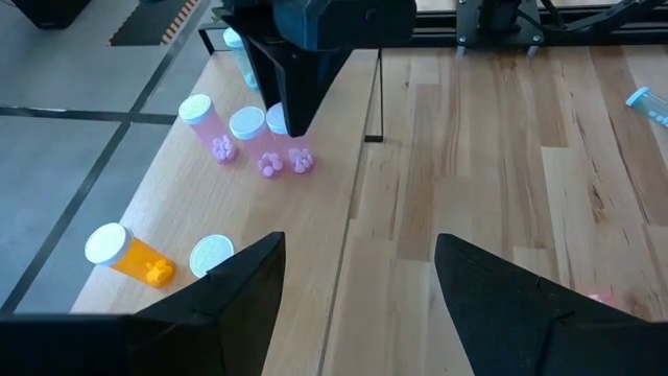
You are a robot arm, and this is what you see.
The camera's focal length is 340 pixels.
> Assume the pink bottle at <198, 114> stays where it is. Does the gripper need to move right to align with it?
no
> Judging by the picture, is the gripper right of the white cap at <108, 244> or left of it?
right
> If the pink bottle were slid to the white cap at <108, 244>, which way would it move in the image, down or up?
down
